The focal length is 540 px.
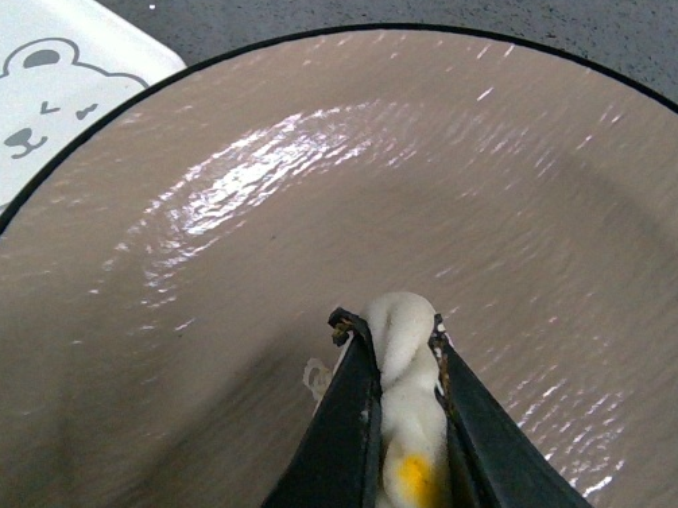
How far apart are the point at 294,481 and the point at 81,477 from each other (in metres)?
0.080

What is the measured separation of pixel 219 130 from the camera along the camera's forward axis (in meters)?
0.172

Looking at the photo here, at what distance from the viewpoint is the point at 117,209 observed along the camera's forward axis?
0.511 ft

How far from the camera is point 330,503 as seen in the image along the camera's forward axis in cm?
6.2

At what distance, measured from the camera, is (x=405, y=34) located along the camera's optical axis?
0.179 m

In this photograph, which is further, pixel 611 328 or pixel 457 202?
pixel 457 202

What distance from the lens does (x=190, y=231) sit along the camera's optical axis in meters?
0.164

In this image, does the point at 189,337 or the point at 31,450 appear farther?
the point at 189,337

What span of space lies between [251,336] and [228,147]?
0.203ft

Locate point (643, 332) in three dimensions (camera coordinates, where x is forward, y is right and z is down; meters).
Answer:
(0.142, 0.081, 0.021)

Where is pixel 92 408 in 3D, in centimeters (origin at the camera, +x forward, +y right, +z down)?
(13.2, -6.0, 3.8)

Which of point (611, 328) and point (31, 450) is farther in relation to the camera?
point (611, 328)

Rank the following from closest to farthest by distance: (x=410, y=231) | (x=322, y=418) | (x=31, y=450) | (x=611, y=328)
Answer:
(x=322, y=418), (x=31, y=450), (x=611, y=328), (x=410, y=231)

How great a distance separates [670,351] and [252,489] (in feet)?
0.360

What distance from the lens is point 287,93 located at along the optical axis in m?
0.178

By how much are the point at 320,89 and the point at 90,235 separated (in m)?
0.085

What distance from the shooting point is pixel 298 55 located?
0.584 ft

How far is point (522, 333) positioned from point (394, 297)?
6.6 cm

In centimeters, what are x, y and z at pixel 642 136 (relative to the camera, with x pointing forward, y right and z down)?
(15.8, 9.1, -3.5)

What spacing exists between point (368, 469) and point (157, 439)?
84mm

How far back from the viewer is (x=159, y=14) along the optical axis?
0.283m

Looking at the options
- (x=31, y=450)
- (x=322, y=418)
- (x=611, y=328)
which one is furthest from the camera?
(x=611, y=328)

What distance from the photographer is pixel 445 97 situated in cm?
17.8
